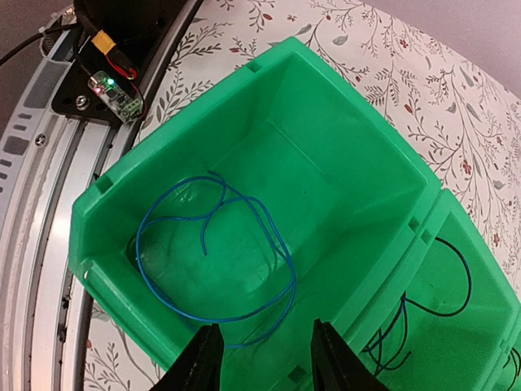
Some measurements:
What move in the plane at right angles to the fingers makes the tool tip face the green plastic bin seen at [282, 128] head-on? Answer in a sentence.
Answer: 0.6 inches to the right and 1.8 inches up should do it.
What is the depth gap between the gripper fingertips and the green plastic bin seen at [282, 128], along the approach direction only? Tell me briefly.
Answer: Approx. 5.4 inches.
